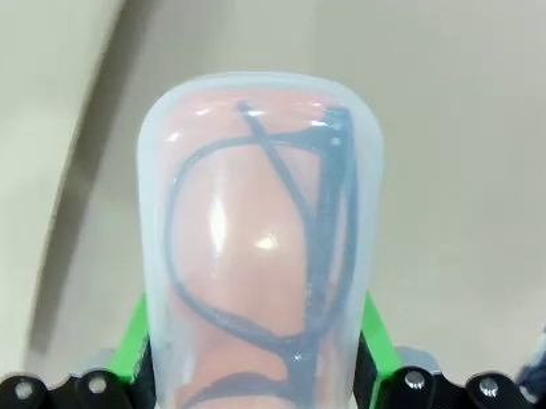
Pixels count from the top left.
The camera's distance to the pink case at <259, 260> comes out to twelve centimetres.
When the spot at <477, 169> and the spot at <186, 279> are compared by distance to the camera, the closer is the spot at <186, 279>.
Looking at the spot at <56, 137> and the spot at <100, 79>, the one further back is the spot at <100, 79>.
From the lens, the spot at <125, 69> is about twenty-five centimetres away.
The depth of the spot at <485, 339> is thirty-one centimetres.
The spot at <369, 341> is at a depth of twelve centimetres.
